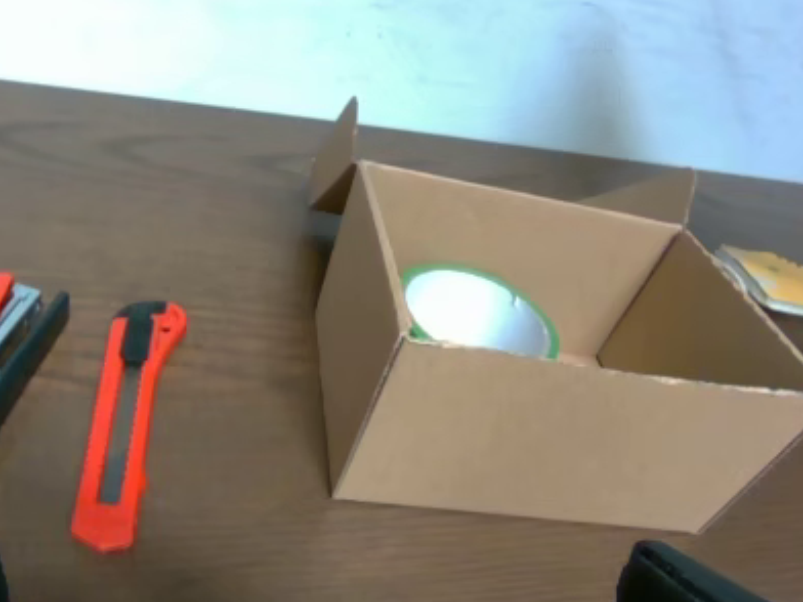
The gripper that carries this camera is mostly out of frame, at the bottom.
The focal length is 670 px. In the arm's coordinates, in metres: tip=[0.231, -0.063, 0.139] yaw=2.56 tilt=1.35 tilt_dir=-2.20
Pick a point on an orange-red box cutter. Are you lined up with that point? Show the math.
Orange-red box cutter: at (148, 328)
Spot straight below the gripper: below the picture
Gap right in the picture: about -0.052 m
Gap up in the picture: about 0.214 m
Picture right, in the arm's axes = (cos(yaw), sin(yaw)) = (cos(2.56), sin(2.56)) = (-0.836, 0.549)
Picture up, in the arm's axes = (-sin(yaw), cos(yaw)) = (-0.549, -0.836)
Move = gap right * picture right + gap up * picture up = -0.052 * (-0.836, 0.549) + 0.214 * (-0.549, -0.836) = (-0.074, -0.207) m
New position = tip + move = (0.231, -0.063) + (-0.074, -0.207) = (0.157, -0.270) m
Distance to move = sqrt((-0.074)^2 + (-0.207)^2) = 0.220 m
Lined up (within 0.02 m)? 0.220 >= 0.02, so no
